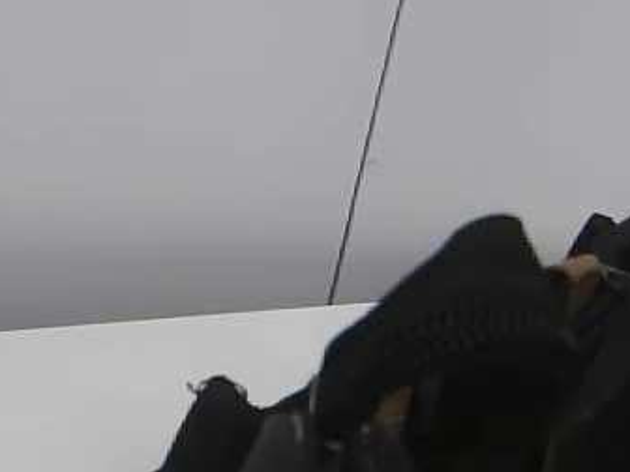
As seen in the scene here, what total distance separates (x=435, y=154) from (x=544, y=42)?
0.125 m

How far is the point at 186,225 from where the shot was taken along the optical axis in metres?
0.670

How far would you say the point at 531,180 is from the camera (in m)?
0.801

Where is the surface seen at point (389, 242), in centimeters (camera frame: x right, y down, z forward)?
(6.1, 0.5, 76.0)

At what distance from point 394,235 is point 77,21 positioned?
0.313m

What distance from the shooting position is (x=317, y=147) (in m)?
0.690

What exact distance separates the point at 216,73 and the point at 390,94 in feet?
0.469

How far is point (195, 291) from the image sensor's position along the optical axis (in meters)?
0.696

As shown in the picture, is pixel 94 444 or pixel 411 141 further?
pixel 411 141

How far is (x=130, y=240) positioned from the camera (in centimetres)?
65.4

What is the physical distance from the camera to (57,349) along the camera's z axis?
0.552 meters

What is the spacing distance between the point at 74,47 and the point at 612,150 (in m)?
0.490

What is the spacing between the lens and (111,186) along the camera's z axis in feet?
2.066

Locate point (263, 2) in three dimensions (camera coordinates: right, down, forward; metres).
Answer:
(-0.035, -0.157, 0.621)

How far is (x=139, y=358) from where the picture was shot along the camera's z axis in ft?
1.834

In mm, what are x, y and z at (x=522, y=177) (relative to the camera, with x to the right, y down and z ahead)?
(179, -51, 794)

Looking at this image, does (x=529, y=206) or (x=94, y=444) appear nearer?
(x=94, y=444)

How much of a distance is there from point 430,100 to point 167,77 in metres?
0.215

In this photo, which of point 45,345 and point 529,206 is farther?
point 529,206

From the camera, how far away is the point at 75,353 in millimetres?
552

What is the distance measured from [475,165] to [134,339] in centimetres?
33.4
